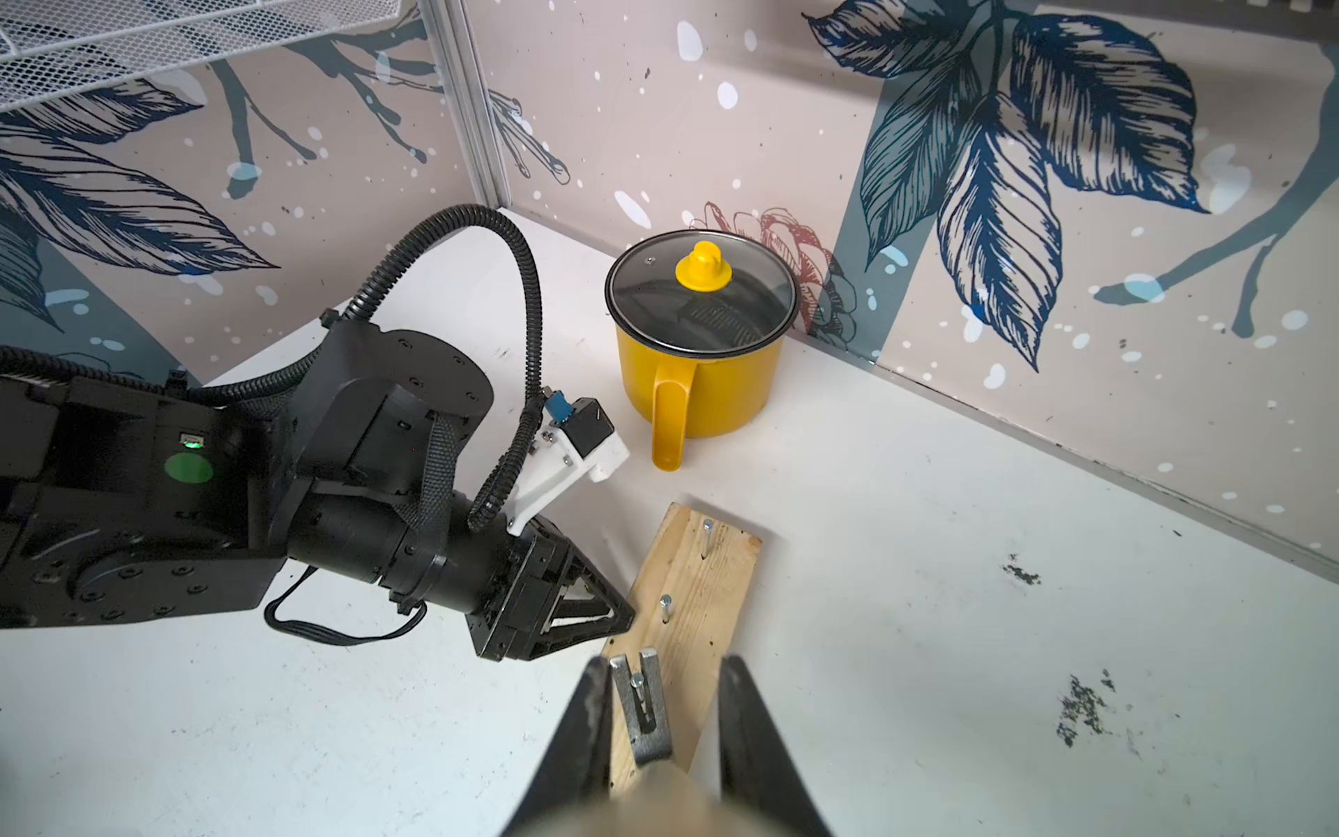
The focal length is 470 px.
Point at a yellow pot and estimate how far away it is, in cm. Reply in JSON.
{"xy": [699, 289], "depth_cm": 40.0}
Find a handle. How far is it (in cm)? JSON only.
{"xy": [676, 370], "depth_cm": 36.9}
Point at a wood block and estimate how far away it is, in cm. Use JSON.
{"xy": [699, 565], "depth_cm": 35.5}
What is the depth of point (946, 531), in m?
0.42
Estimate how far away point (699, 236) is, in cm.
46.9
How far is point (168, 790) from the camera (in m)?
0.31
